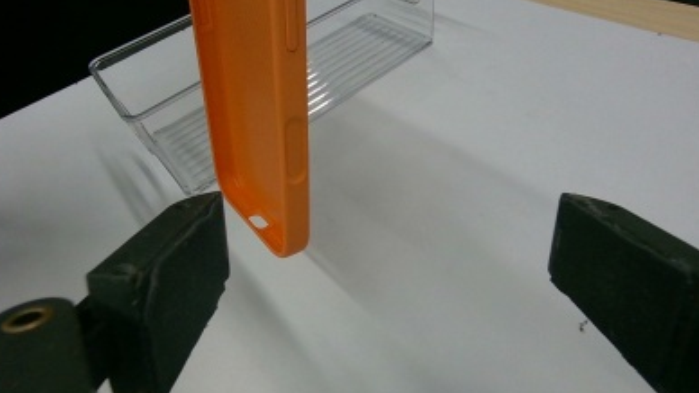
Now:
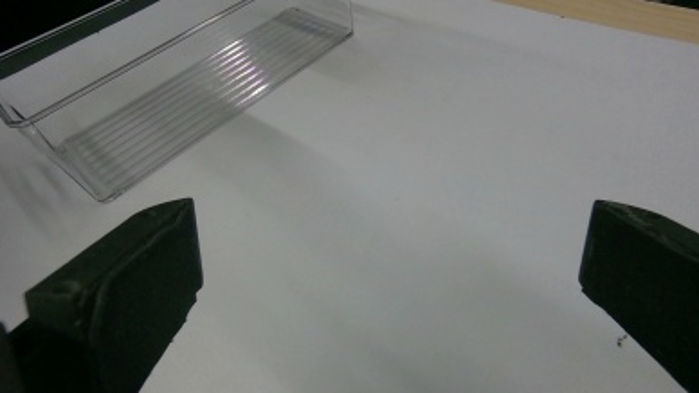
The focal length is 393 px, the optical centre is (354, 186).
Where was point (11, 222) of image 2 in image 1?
[110, 206]
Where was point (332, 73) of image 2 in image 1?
[411, 81]
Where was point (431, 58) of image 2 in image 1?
[514, 71]
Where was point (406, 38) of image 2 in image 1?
[486, 49]
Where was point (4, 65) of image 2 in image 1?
[114, 62]
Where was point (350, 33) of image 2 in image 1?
[429, 42]
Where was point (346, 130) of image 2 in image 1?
[426, 140]
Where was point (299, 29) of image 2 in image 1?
[377, 36]
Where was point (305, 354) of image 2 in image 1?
[387, 361]
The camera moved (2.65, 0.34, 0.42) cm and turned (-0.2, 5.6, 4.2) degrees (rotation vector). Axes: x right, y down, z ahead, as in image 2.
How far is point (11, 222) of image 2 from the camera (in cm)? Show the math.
Match in image 1: (110, 206)
Lens distortion: small
With the camera's turn undone = (110, 206) rotated by (0.2, -5.6, -4.2) degrees = (56, 226)
Parallax in x = 56 − 11 = 45 px
Pixels from centre = 56 − 354 = -298 px
Depth = (focal length × move right − pixels from centre × move ahead) ÷ parallax = (393 × 2.65 − (-298) × 0.42) ÷ 45 = (1041.45 − (-125.16)) ÷ 45 = 1166.61 ÷ 45 = 25.9 cm
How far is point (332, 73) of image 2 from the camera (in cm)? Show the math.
Match in image 1: (411, 81)
Lens distortion: small
With the camera's turn undone = (411, 81) rotated by (0.2, -5.6, -4.2) degrees = (364, 78)
Parallax in x = 364 − 332 = 32 px
Pixels from centre = 364 − 354 = 10 px
Depth = (focal length × move right − pixels from centre × move ahead) ÷ parallax = (393 × 2.65 − 10 × 0.42) ÷ 32 = (1041.45 − 4.2) ÷ 32 = 1037.25 ÷ 32 = 32.4 cm
